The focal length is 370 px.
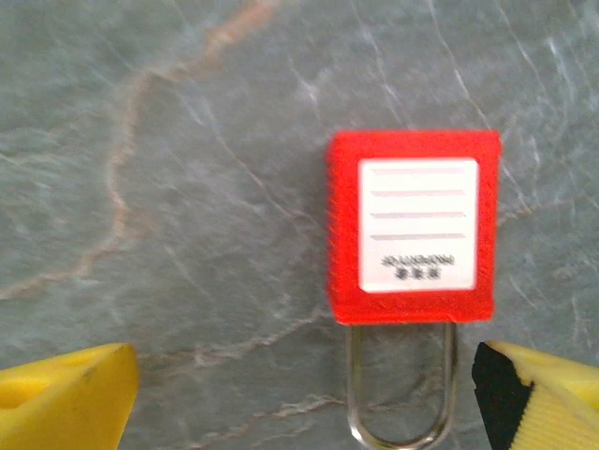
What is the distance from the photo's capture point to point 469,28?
3.90 inches

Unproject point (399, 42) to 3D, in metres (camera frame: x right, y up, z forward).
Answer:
(0.028, 0.049, 0.099)

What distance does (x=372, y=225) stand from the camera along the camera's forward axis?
84 millimetres

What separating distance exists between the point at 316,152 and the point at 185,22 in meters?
0.05

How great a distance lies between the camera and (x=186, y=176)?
0.10m

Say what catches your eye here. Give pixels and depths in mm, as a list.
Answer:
- padlock (412, 225): 84 mm
- bench (188, 187): 102 mm

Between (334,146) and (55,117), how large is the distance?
0.08 m

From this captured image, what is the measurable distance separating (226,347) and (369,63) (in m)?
0.09

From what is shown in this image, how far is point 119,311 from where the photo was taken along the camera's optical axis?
0.10m

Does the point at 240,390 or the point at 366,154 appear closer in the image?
the point at 366,154

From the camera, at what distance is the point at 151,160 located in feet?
0.33

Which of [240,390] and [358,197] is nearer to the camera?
[358,197]

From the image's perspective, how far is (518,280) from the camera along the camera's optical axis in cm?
10.7

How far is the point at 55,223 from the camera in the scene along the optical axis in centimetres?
10.2

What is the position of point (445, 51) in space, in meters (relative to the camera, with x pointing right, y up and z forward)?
(0.041, 0.048, 0.099)

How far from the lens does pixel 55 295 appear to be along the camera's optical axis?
104mm

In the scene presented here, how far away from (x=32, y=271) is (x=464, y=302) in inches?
4.56
